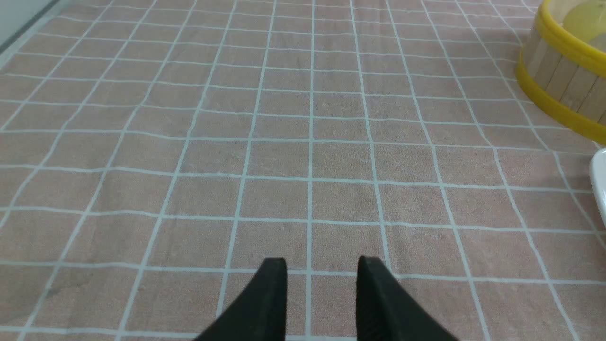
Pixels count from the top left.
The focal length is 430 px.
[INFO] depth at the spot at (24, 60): 426 mm.
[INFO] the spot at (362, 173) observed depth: 331 mm.
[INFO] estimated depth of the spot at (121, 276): 255 mm.
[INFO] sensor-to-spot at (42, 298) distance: 242 mm.
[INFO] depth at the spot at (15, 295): 242 mm.
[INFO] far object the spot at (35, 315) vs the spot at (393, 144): The spot at (393, 144).
